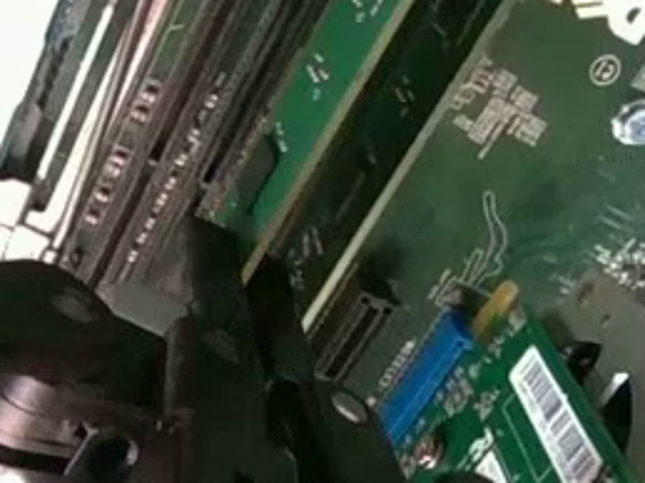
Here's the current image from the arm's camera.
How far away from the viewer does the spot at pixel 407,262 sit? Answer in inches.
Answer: 7.7 inches
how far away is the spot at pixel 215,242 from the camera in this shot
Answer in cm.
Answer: 16.2 centimeters
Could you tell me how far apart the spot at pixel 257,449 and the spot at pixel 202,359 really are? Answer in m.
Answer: 0.024 meters
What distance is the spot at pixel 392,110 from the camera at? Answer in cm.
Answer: 16.5 centimeters
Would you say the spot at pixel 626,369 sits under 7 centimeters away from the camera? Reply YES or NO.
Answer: NO
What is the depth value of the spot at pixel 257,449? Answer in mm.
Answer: 101 millimeters
